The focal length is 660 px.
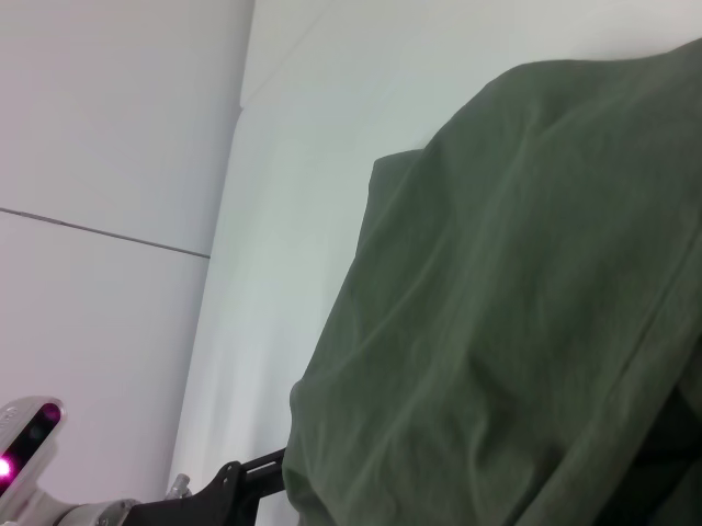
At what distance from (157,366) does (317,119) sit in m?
0.448

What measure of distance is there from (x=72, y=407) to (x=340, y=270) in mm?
522

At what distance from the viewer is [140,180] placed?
35.21 inches

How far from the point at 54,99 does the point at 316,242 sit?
51.8 cm

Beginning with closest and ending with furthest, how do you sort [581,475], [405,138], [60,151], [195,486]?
[581,475], [405,138], [195,486], [60,151]

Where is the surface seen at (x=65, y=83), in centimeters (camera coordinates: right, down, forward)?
(-37.5, -23.6, 86.2)

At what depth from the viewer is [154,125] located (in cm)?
90.9

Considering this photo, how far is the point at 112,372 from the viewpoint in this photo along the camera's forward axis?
85.5 centimetres

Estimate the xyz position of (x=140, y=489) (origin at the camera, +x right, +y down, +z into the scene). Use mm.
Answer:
(-275, 283, 853)

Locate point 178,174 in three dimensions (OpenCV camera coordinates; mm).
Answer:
(-246, -127, 917)

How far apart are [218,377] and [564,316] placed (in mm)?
555

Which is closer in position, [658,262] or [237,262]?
[658,262]

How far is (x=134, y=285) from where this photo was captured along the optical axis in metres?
0.877

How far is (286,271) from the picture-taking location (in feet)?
1.909

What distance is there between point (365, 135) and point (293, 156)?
168mm

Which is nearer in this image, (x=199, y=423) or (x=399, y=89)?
(x=399, y=89)

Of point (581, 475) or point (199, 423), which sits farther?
point (199, 423)

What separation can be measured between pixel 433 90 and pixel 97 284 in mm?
606

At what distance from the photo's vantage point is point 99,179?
0.870 metres

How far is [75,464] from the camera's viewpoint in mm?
824

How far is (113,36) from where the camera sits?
895 millimetres

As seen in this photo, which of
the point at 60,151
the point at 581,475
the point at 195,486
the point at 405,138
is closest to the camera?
the point at 581,475

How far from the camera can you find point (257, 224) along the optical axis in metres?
0.709
